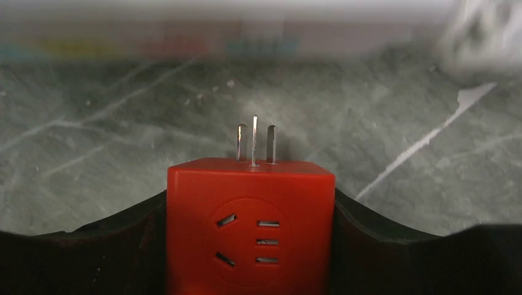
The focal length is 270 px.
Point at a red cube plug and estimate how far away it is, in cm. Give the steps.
Location: (250, 207)
Endpoints: (167, 205), (333, 205)
Span in pixels = 333 - 167 = 166 px
Physical span ≈ 5.8 cm
Depth = focal length × physical span / span in pixels = 270 × 5.8 / 166 = 9.4 cm
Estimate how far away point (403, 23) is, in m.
0.150
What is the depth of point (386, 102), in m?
0.153
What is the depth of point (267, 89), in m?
0.160
